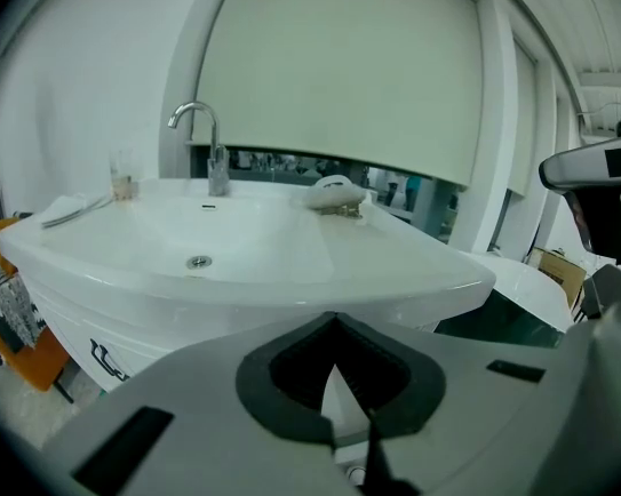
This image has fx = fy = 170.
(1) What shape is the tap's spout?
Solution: It is a curved arch that bends over at the top.
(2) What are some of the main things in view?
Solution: Sink, tap, glass, blinds, cardboard box, gripper
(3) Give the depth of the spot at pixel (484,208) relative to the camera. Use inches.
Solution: 27.7
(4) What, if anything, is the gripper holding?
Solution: Nothing
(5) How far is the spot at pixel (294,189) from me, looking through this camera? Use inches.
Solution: 21.8
